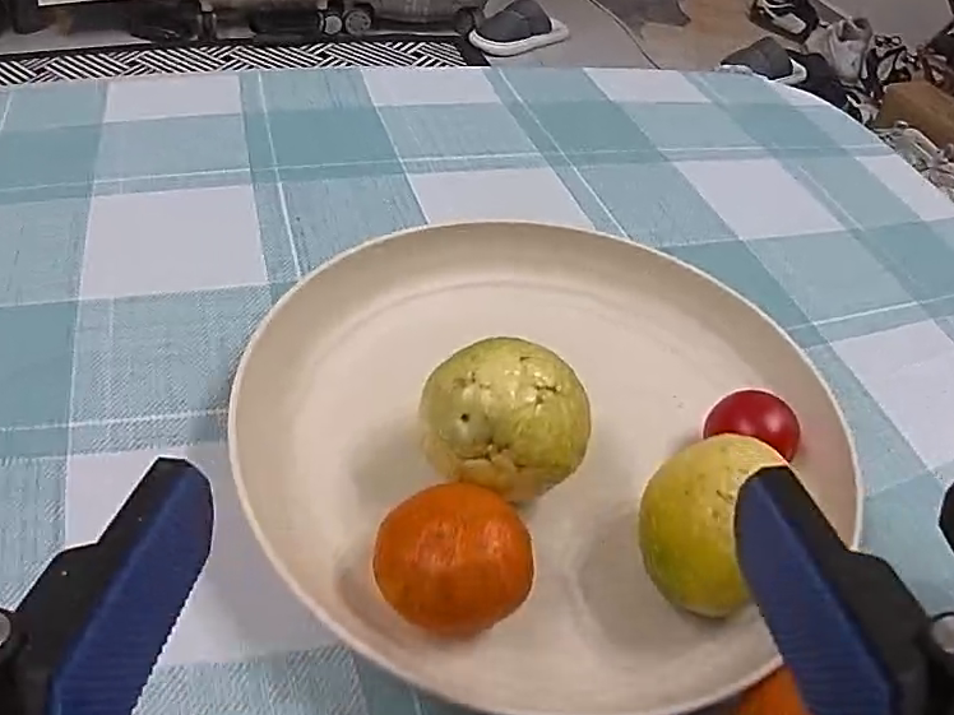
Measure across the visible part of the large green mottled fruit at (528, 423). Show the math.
True span ≈ 4.7 cm
Opposite edges: (425, 387), (587, 445)
Apparent span = √((587 - 425)² + (445 - 387)²) = 172 px
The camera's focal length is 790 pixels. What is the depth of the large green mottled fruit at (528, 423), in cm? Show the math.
Distance from the camera = focal length · true span / apparent span = 790 · 4.7 / 172 = 21.6 cm
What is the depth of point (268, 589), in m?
0.20
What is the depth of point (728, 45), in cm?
198.8
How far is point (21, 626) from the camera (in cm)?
6.8
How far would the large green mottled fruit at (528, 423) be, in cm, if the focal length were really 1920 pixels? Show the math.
Distance from the camera = focal length · true span / apparent span = 1920 · 4.7 / 172 = 52.5 cm
